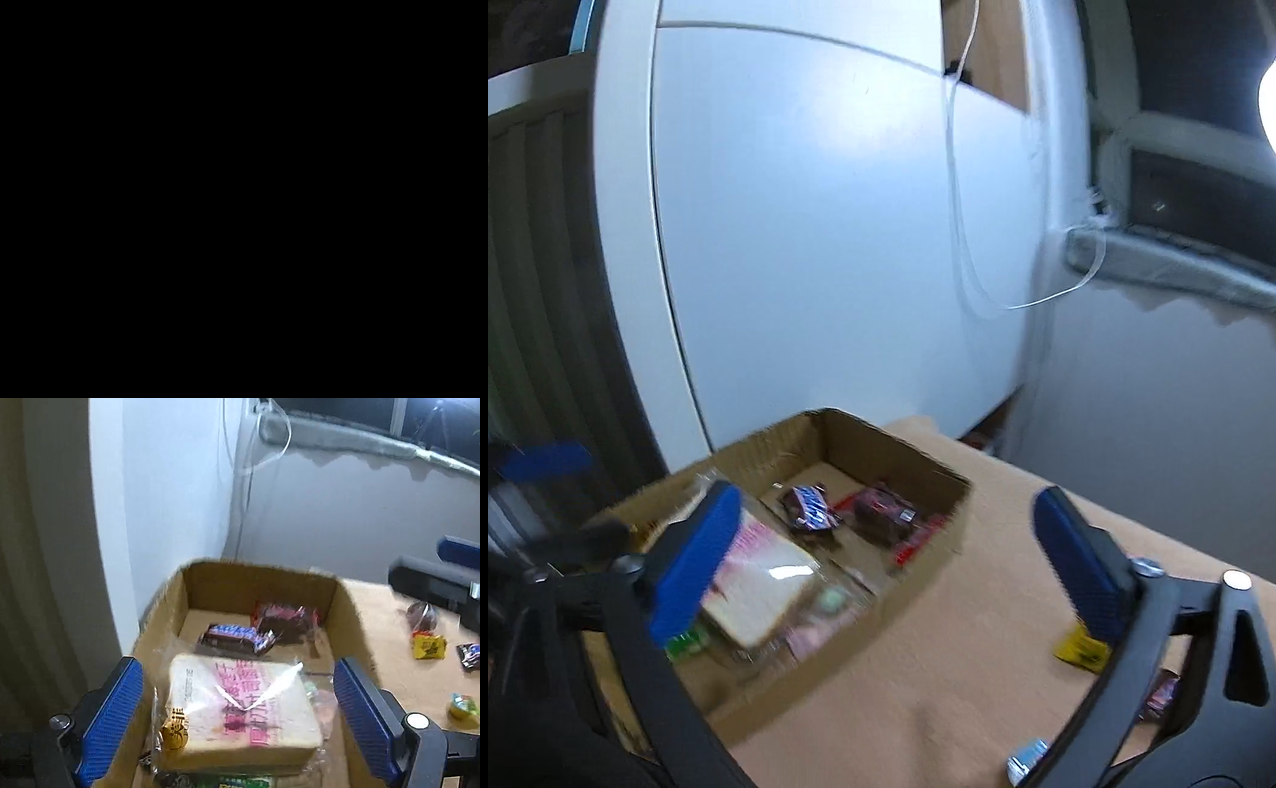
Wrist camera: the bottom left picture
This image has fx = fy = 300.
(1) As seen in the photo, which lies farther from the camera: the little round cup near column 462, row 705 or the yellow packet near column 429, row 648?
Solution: the yellow packet
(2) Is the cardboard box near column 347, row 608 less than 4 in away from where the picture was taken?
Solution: no
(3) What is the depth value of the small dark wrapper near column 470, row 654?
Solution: approximately 11.1 in
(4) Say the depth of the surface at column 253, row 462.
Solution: approximately 28.0 in
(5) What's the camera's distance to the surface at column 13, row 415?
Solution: approximately 3.7 in
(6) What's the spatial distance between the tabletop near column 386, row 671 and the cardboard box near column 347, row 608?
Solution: approximately 3.4 in
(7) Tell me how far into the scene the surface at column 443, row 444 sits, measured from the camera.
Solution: approximately 25.6 in
